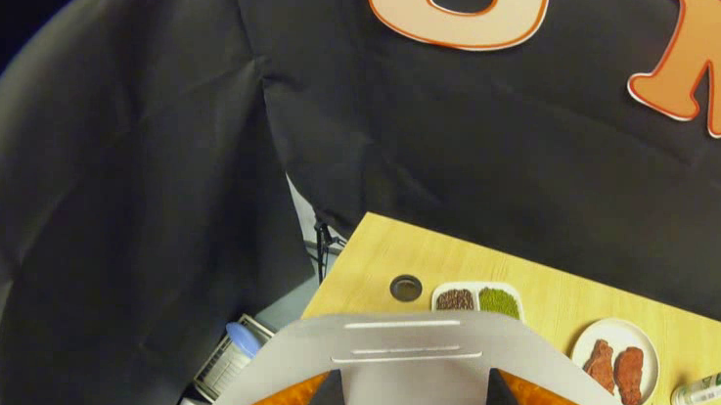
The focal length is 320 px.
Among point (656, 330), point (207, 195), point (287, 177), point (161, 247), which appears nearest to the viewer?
point (656, 330)

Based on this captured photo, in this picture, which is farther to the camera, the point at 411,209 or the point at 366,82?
the point at 411,209

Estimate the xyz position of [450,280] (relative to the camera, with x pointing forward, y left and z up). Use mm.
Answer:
(537, -164, -160)

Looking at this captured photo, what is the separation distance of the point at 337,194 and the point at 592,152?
0.72 m

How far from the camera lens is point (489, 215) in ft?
1.97

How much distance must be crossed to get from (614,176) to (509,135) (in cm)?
19.0

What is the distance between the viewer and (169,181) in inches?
22.47

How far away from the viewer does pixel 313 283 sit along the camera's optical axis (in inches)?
54.33

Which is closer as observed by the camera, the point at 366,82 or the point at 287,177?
the point at 366,82

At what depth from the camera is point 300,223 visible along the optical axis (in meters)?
1.18

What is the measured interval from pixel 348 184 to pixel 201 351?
2.472ft

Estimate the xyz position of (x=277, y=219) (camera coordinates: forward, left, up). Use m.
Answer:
(0.993, 0.271, -0.056)

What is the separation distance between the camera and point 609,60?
27.8 cm

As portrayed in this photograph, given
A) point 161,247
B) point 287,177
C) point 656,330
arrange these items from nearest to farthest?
point 656,330 < point 161,247 < point 287,177

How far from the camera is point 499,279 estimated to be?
1.711ft

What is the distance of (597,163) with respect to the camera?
38.2cm

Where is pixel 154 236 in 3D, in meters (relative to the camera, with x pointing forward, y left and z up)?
(0.563, 0.445, -0.056)

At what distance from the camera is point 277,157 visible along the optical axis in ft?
2.87

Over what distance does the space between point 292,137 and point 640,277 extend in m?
0.91

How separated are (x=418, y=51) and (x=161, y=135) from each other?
49.7cm

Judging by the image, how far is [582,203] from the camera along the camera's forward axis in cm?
44.0

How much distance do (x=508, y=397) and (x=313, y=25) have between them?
70.7cm

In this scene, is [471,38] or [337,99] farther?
[337,99]
